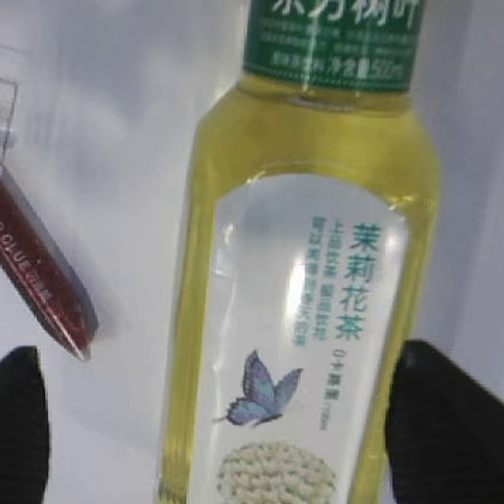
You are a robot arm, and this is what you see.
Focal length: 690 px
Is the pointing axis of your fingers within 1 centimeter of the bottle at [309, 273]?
no
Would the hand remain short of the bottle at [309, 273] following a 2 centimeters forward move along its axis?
yes
